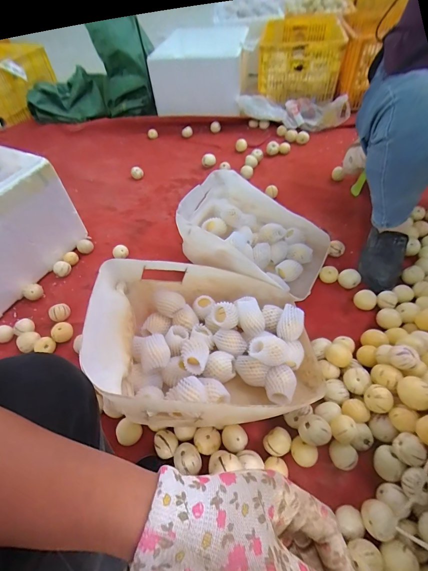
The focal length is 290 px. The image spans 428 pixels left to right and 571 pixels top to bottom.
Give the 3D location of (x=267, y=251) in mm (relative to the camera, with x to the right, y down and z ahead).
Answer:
(158, -99, 847)

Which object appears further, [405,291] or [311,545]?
[405,291]

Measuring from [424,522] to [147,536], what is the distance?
20.66 inches

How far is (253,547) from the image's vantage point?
156mm

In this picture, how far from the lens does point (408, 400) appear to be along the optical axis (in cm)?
52.5

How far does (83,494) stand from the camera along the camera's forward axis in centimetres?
17.1

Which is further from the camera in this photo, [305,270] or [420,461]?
[305,270]

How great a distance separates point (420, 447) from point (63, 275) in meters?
1.003

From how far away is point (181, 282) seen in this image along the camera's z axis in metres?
0.704

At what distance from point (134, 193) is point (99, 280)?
28.96 inches

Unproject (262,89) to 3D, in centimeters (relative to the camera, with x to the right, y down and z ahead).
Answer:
(24.5, -98.5, 145.1)

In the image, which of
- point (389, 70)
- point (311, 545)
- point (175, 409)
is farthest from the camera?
point (389, 70)

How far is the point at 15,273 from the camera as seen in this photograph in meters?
0.880

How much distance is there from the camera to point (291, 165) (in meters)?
1.209

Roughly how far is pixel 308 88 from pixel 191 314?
1338 mm

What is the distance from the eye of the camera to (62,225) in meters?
0.953

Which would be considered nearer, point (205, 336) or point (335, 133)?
point (205, 336)

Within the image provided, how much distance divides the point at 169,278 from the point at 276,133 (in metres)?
1.061

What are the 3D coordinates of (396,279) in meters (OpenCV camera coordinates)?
(0.497, -0.017, 0.787)

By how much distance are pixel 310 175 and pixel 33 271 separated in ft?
3.509

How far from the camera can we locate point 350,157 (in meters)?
0.969

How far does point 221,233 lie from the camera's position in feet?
2.766

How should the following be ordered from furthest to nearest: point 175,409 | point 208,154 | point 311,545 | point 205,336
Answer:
1. point 208,154
2. point 205,336
3. point 175,409
4. point 311,545
